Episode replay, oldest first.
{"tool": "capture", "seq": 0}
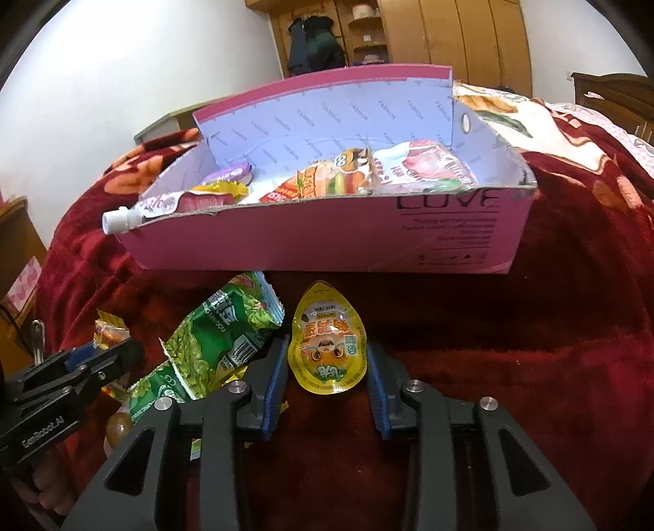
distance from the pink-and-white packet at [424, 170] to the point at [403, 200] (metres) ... 0.051
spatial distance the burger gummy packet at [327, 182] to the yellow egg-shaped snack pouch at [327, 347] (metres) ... 0.078
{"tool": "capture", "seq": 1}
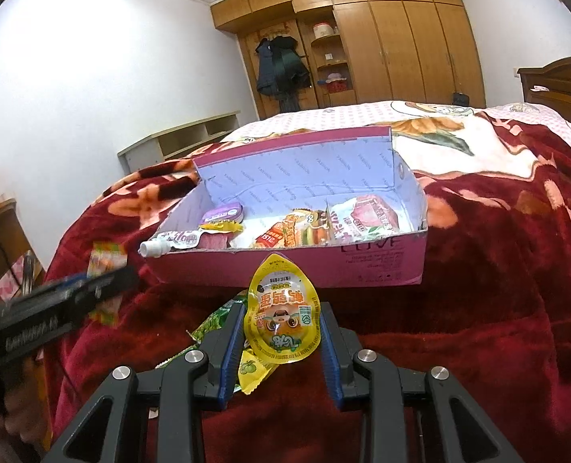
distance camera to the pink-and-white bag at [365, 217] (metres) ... 0.204
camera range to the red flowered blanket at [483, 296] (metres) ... 0.144
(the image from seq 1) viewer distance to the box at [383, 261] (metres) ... 0.166
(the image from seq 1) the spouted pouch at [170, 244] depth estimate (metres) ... 0.222
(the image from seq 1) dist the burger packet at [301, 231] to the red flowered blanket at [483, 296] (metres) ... 0.162
